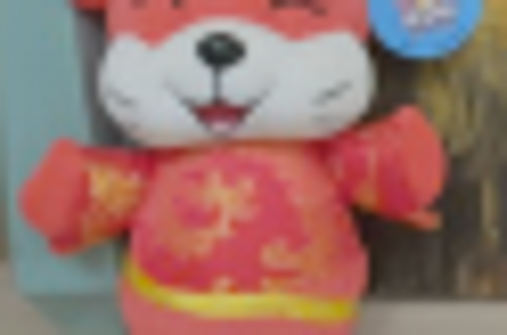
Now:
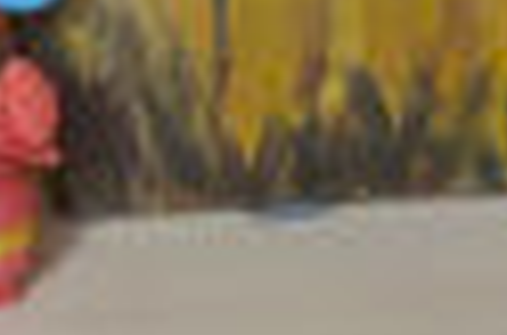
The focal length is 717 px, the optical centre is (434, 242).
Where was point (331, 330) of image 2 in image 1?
out of view
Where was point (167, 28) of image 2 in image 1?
out of view
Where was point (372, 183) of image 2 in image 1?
out of view
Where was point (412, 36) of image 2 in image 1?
out of view
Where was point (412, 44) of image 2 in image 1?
out of view
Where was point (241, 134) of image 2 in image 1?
out of view
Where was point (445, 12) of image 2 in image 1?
out of view
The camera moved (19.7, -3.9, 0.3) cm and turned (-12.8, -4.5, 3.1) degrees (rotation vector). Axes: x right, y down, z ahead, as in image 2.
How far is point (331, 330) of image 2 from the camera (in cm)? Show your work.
Same point in image 1: out of view, so can't triangulate
Depth ≈ 30.2 cm
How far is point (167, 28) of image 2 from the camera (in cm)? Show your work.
Same point in image 1: out of view, so can't triangulate
Depth ≈ 30.9 cm
